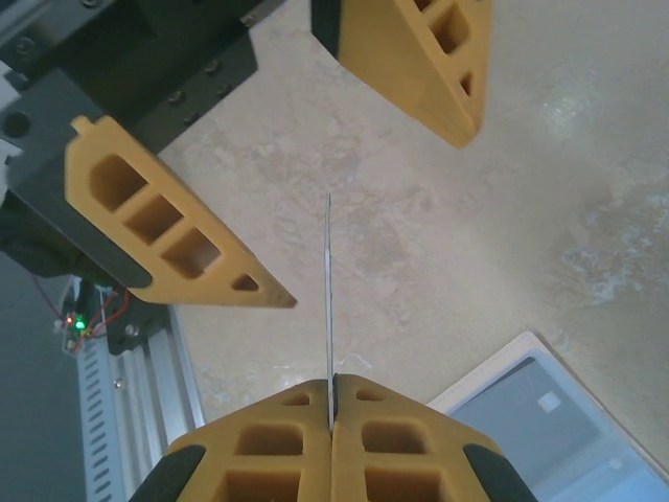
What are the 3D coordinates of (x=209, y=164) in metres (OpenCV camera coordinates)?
(-0.145, -0.099, 0.485)

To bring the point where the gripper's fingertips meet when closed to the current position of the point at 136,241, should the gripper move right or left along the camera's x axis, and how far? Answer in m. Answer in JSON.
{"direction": "left", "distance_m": 0.045}

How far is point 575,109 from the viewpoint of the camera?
0.324m

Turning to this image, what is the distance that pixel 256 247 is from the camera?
39.9cm

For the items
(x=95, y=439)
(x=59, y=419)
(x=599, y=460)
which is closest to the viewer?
(x=599, y=460)

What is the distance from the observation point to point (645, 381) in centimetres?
23.4

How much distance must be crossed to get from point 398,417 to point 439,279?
0.249 metres

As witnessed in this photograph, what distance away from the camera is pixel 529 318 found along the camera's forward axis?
0.274 m

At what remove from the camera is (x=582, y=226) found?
11.19 inches

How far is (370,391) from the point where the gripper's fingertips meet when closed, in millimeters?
14

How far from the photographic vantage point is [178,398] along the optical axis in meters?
0.360

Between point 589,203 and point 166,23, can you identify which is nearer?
point 166,23

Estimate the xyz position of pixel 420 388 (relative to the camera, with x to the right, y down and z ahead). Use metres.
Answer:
(0.061, 0.096, 0.282)

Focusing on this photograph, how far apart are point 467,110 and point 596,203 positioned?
22.8 centimetres

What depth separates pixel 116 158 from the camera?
9.2cm

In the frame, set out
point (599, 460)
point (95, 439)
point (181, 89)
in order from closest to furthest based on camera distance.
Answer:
point (181, 89) < point (599, 460) < point (95, 439)

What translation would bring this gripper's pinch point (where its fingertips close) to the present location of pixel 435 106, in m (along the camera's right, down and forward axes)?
(0.030, -0.077, 0.029)

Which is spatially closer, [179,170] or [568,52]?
[568,52]

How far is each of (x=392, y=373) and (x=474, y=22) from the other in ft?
0.781

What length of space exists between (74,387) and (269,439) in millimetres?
442

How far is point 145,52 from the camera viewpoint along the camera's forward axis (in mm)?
115

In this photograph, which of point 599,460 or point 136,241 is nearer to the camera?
point 136,241

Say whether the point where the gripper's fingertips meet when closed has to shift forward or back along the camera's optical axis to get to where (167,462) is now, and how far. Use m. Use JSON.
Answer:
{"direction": "back", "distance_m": 0.035}

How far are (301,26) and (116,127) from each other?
51.3 centimetres

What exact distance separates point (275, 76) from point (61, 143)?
458mm

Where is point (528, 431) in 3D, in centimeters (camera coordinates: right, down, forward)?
(11.7, 10.9, 24.3)

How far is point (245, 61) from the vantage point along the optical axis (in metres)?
0.145
